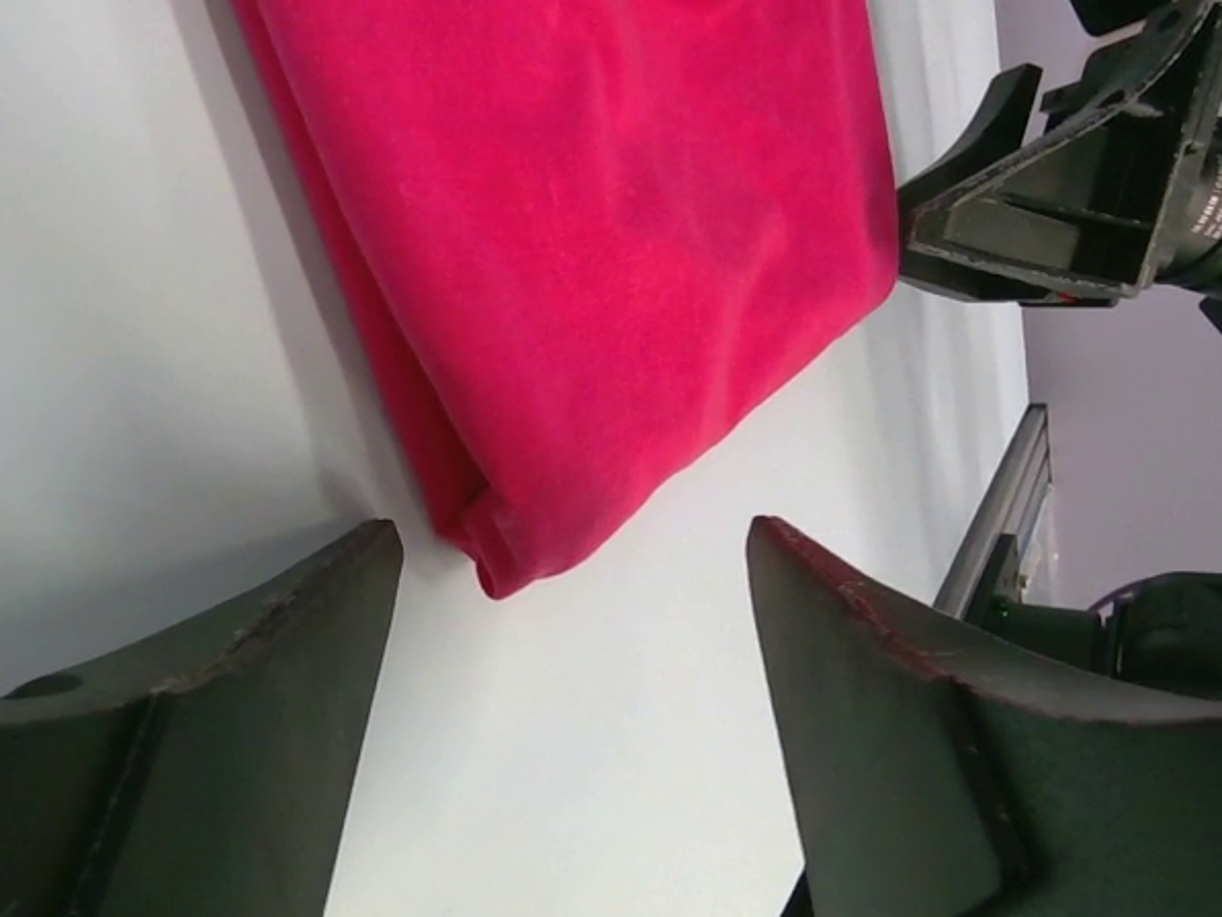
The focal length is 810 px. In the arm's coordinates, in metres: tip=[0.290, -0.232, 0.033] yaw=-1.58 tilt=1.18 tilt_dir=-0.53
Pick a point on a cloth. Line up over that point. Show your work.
Cloth: pixel (596, 170)
Spot straight below the gripper: (543, 530)
Offset right in the image ≈ 0.015 m
Offset up in the image ≈ 0.073 m
Image right, in the arm's axes = (cos(yaw), sin(yaw)) = (cos(-1.58), sin(-1.58)) = (-0.009, -1.000)
Image up, in the arm's axes = (-sin(yaw), cos(yaw)) = (1.000, -0.009)
Move = offset right · image right + offset up · image up = 0.015 · (-0.009, -1.000) + 0.073 · (1.000, -0.009) = (0.073, -0.016) m
Goal = tip + move = (0.290, -0.232) + (0.073, -0.016) = (0.363, -0.248) m
Length of the move = √(0.073² + (-0.016)²) = 0.075 m
Lined up to begin with (within 0.02 m)? 0.075 ≥ 0.02, so no
